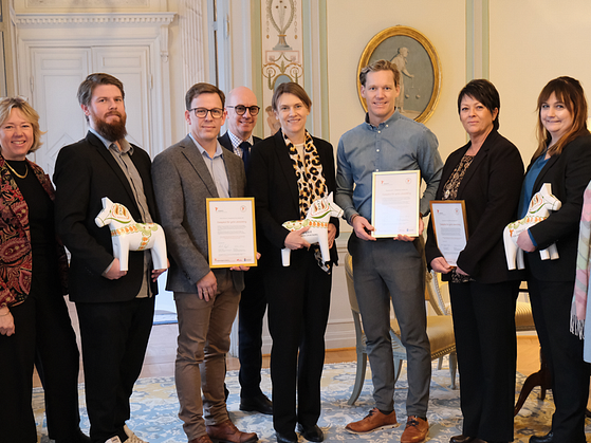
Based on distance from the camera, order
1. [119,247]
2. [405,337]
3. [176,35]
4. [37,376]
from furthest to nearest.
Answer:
1. [176,35]
2. [37,376]
3. [405,337]
4. [119,247]

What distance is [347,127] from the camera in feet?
15.6

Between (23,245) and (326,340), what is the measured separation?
2742 millimetres

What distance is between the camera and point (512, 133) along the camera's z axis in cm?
504

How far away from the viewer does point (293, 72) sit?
4621mm

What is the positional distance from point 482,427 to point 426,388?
39 centimetres

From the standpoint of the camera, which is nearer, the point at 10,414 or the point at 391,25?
the point at 10,414

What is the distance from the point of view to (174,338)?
5430 millimetres

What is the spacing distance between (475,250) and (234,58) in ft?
8.95

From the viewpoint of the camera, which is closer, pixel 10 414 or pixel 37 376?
pixel 10 414

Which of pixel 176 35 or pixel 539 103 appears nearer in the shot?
pixel 539 103

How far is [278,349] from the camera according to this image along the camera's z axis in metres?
2.87

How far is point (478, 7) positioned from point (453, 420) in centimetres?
343

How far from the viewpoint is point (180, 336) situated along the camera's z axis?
2834 mm

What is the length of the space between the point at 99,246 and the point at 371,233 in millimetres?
1281

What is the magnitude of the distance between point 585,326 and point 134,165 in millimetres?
2109

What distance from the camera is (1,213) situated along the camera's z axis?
2.51 m

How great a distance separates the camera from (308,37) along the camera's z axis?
4630 mm

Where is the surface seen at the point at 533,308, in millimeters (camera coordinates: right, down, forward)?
(1107, 404, 2639)

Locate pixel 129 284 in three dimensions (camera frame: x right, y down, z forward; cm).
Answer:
(-73, 28, 258)

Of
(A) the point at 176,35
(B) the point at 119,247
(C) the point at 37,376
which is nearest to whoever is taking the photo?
(B) the point at 119,247

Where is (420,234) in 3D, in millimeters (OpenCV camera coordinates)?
(631, 64, 2899)

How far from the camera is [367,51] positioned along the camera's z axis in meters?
4.70
